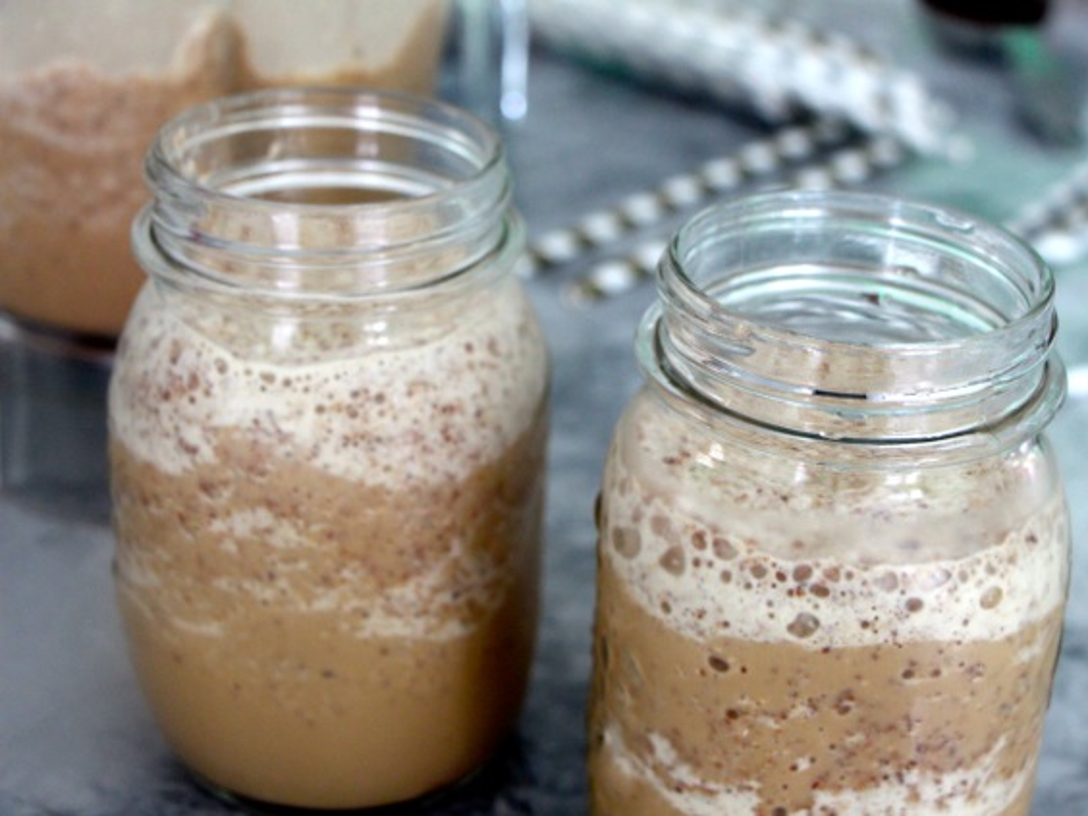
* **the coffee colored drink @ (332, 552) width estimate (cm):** 7.6
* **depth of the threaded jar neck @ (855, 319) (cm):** 46.4
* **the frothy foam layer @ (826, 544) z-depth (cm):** 40.5
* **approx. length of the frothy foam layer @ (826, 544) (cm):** 7.7
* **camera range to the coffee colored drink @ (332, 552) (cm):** 44.4
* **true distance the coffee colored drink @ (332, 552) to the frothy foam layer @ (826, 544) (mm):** 94
